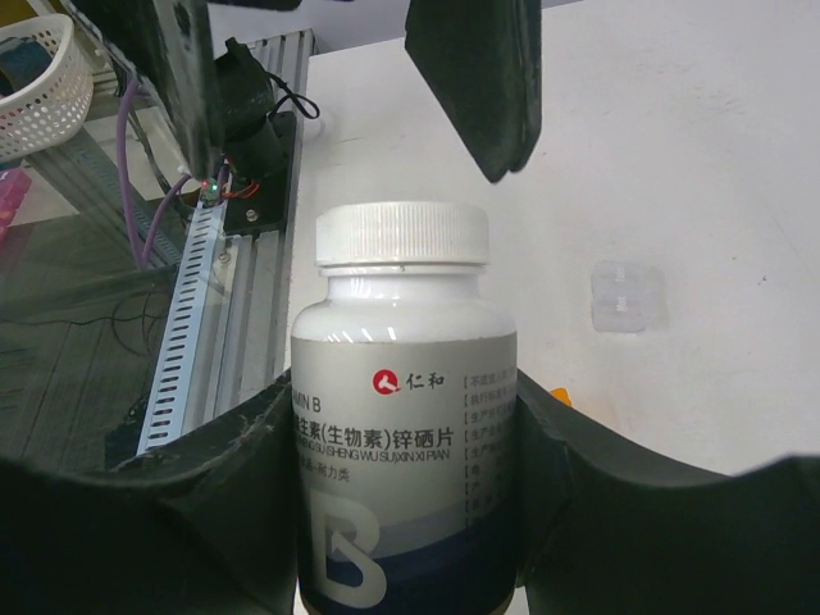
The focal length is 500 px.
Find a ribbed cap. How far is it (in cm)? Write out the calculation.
Pixel: (400, 231)
Edge pixels: (316, 234), (487, 232)
Apparent size = sqrt((487 - 316)^2 + (234 - 232)^2) = 171 px
Actual size ≈ 3.5 cm
Distance from the camera = focal length * actual size / apparent size = 500 * 3.5 / 171 = 10.2 cm
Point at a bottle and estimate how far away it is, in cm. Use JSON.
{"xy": [402, 359], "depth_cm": 8.9}
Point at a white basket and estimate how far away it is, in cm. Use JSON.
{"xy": [41, 115], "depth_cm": 66.0}
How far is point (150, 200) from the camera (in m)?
0.648
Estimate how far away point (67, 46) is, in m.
0.677
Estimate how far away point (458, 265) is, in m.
0.098
